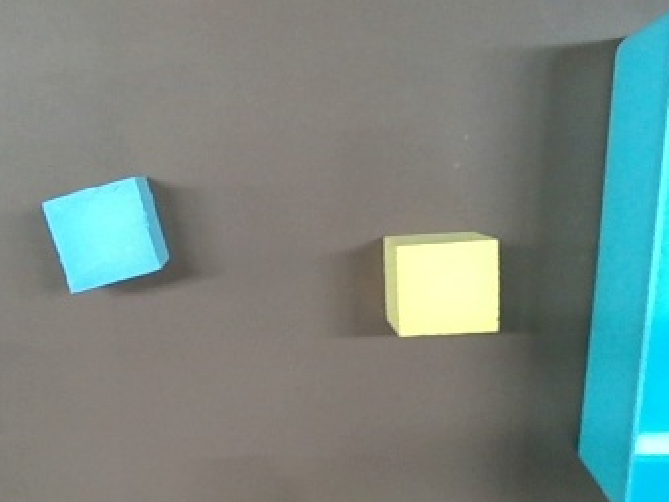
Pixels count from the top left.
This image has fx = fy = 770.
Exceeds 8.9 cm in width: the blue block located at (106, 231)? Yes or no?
no
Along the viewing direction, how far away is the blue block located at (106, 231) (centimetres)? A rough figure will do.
It's about 49 cm away.
